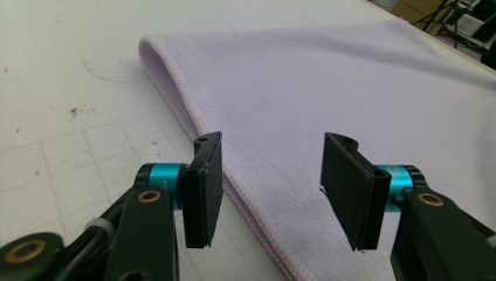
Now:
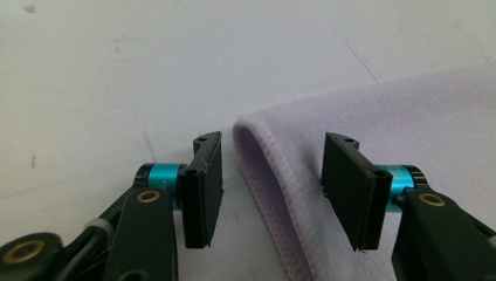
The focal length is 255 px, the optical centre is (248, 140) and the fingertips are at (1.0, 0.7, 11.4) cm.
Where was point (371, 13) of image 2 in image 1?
[245, 7]
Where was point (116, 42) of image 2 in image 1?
[57, 17]
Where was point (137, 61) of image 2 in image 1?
[74, 27]
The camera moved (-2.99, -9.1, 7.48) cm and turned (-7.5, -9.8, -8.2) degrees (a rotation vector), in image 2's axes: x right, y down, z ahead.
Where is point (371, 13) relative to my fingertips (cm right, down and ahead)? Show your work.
Match in image 1: (245, 7)
Lens distortion: small
With the camera's turn undone = (245, 7) rotated by (7.5, 9.8, 8.2) degrees = (314, -38)
Parallax in x = 314 - 371 = -57 px
Pixels from centre = 314 - 248 = 66 px
Depth = (focal length × move right - pixels from centre × move ahead) / parallax = (255 × (-2.99) - 66 × 7.48) / (-57) = (-762.45 - 493.68) / (-57) = -1256.13 / (-57) = 22.0 cm
Right of the camera ≈ 10.8 cm
Down from the camera ≈ -11.0 cm
Offset = (right, down, depth) - fingertips = (10.8, -11.0, 22.0) - (1.0, 0.7, 11.4) = (9.8, -11.7, 10.6) cm
Between the fingers? no
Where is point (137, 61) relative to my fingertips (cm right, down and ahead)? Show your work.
Match in image 1: (74, 27)
Lens distortion: small
With the camera's turn undone = (74, 27) rotated by (7.5, 9.8, 8.2) degrees = (141, -24)
Parallax in y = -24 - 61 = -85 px
Pixels from centre = -24 - 140 = -164 px
Depth = (focal length × move down - pixels from centre × move ahead) / parallax = (255 × (-9.1) - (-164) × 7.48) / (-85) = (-2320.5 - (-1226.72)) / (-85) = -1093.78 / (-85) = 12.9 cm
Right of the camera = (x - centre x) × depth / focal length = (137 - 248) × 12.9 / 255 = -5.6 cm
Down from the camera = (y - centre y) × depth / focal length = (61 - 140) × 12.9 / 255 = -4.0 cm
Offset = (right, down, depth) - fingertips = (-5.6, -4.0, 12.9) - (1.0, 0.7, 11.4) = (-6.6, -4.7, 1.5) cm
Between the fingers? no
